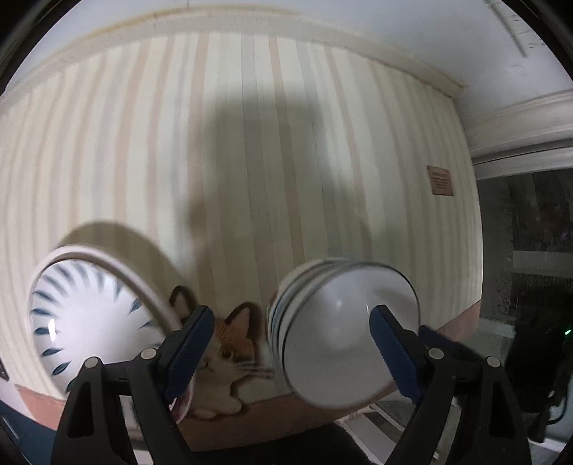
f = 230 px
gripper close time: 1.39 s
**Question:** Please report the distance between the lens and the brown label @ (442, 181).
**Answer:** ~30.7 centimeters

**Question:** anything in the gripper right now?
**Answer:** Yes, a white rounded cup or bowl is between the black fingers.

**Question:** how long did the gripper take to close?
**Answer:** 1.39 s

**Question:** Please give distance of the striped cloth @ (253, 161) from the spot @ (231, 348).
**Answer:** ~18.7 centimeters

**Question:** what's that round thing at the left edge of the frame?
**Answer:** a white dish with blue rim markings

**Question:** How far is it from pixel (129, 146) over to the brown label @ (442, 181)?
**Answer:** ~43.5 centimeters

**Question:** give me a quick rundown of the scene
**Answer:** It's a wide-angle view looking down at a surface with pale stripes. White dishware sits in the lower part of the view near two black gripper fingers, with a brown patterned item beneath. The far side of the surface is mostly clear apart from a small brown patch on the right.

